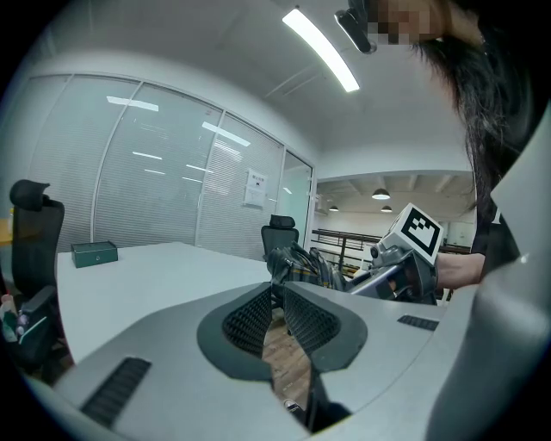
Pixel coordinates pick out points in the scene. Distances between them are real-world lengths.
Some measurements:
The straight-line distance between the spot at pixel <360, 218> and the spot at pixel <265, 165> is 547.8 centimeters.
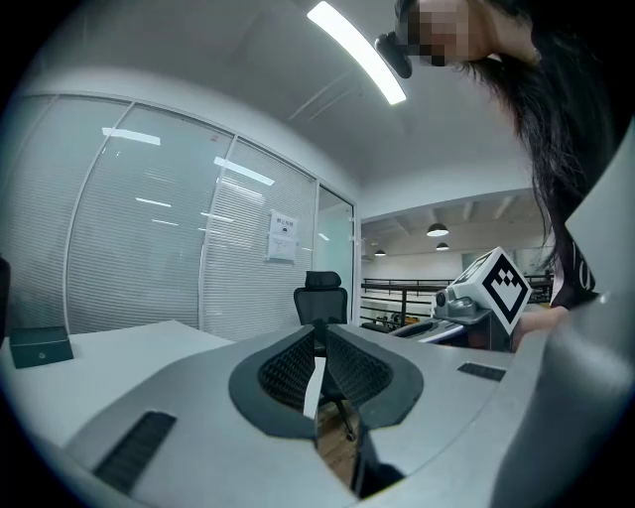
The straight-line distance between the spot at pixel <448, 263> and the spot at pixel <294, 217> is 587.9 centimeters.
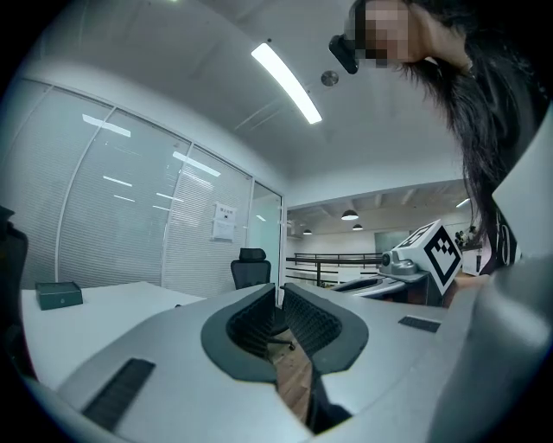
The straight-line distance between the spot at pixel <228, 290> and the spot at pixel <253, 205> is 132.4 centimeters.
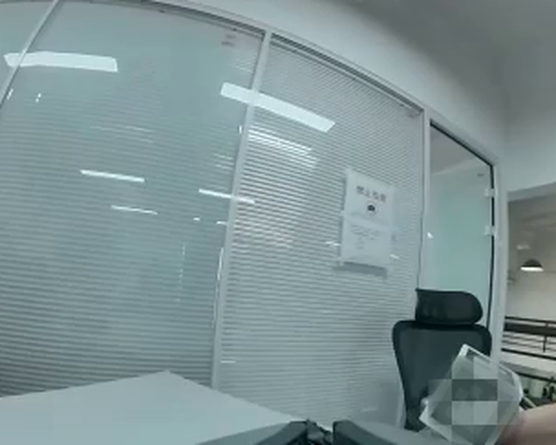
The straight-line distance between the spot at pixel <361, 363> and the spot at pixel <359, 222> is 70.4 centimeters.
